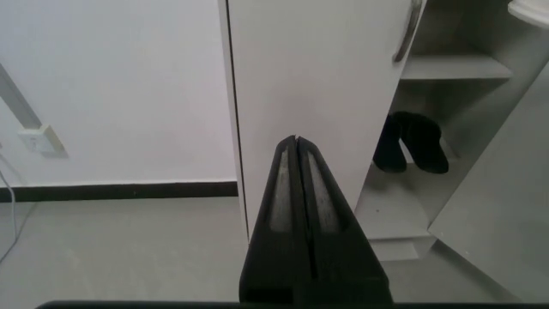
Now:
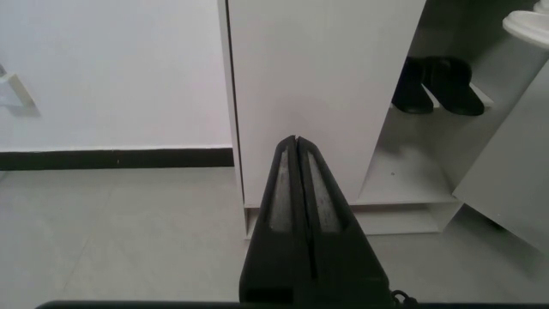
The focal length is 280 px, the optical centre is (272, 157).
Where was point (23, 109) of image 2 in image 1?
[55, 153]
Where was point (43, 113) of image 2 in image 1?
[71, 155]
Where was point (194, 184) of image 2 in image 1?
[203, 214]
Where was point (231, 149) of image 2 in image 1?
[236, 182]
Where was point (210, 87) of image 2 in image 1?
[218, 134]
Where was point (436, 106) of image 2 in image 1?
[409, 162]
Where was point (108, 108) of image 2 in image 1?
[128, 151]
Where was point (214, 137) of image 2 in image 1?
[221, 173]
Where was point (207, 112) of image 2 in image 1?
[215, 153]
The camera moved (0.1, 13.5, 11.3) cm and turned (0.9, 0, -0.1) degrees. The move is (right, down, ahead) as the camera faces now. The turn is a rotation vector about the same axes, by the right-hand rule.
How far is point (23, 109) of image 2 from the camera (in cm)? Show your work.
Match in image 1: (55, 153)
Lens distortion: small
Corrected for the turn = (55, 153) rotated by (-0.9, 0, 0.1) degrees = (55, 157)
Disparity in y = 157 - 109 = 48 px
Pixels from centre = 157 - 157 = 0 px
Depth = (focal length · move down - pixels from centre · move ahead) / disparity = (280 · 13.5 - 0 · 11.3) / 48 = (3780 - 0) / 48 = 3780 / 48 = 78.8 cm
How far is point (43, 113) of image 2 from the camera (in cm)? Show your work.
Match in image 1: (71, 155)
Lens distortion: small
Corrected for the turn = (71, 155) rotated by (-0.9, 0, 0.1) degrees = (71, 159)
Disparity in y = 159 - 113 = 46 px
Pixels from centre = 159 - 157 = 2 px
Depth = (focal length · move down - pixels from centre · move ahead) / disparity = (280 · 13.5 - 2 · 11.3) / 46 = (3780 - 22.6) / 46 = 3757.4 / 46 = 81.7 cm
